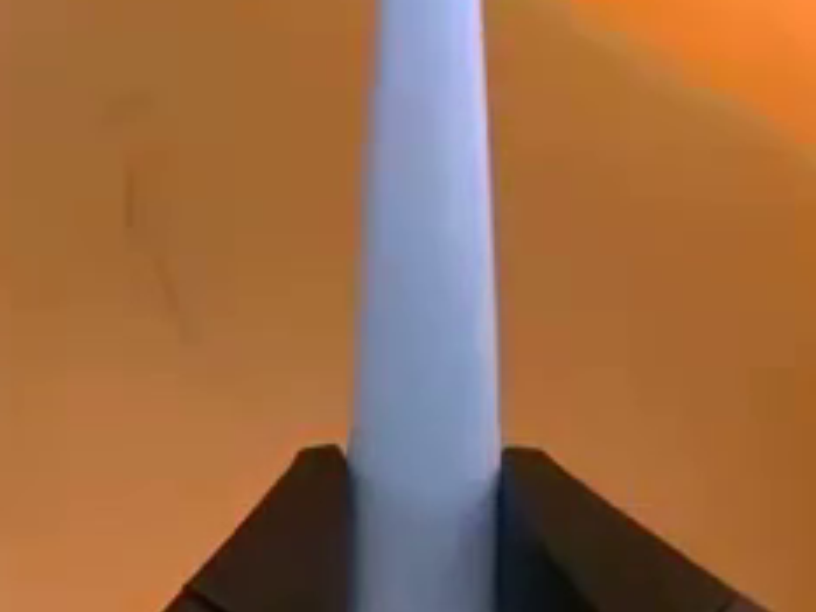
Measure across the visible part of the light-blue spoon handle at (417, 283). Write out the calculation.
Real span ≈ 1.2 cm
Edge pixels: (362, 283), (495, 283)
Span in the image = 495 − 362 = 133 px
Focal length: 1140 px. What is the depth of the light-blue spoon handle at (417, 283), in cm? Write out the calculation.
Distance from the camera = focal length × real span / span in the image = 1140 × 1.2 / 133 = 10.3 cm
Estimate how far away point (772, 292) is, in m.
0.197
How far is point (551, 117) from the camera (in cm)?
18.4
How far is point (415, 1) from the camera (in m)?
0.102
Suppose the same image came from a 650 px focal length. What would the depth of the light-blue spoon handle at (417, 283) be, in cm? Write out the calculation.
Distance from the camera = focal length × real span / span in the image = 650 × 1.2 / 133 = 5.9 cm
